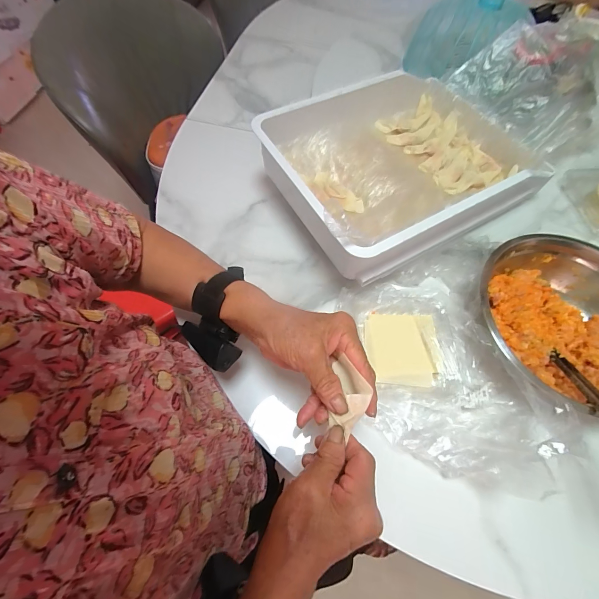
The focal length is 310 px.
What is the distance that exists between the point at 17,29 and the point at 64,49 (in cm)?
167.6

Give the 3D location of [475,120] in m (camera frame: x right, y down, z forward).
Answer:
(0.288, -0.293, 0.502)

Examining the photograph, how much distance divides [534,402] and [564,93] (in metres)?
0.458

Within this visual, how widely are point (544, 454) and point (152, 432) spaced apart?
30.8cm

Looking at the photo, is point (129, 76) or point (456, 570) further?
point (129, 76)

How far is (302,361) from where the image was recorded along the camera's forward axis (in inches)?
9.86

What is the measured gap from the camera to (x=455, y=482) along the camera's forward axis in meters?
0.338

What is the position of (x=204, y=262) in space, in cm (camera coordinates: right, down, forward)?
(-9.9, -3.9, 32.1)

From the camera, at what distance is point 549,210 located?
1.602 ft

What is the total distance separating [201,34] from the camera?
80.8 centimetres

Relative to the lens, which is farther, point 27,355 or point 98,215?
point 98,215

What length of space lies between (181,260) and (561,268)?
1.646ft

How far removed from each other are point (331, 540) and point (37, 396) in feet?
0.646

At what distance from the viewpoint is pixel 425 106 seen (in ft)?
1.750

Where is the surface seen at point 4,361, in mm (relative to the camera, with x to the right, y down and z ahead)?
(-152, 32, 159)

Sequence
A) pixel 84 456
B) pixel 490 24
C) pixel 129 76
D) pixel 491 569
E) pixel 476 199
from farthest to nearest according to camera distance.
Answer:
pixel 129 76 > pixel 490 24 > pixel 476 199 > pixel 491 569 > pixel 84 456

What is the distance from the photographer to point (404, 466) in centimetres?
35.0

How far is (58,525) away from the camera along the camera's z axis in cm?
15.9

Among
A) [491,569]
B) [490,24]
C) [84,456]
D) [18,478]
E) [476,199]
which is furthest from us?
[490,24]

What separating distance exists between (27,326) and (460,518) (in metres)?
0.416

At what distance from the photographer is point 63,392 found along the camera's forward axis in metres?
0.185

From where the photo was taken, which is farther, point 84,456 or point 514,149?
point 514,149

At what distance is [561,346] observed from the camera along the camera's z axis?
1.310 feet
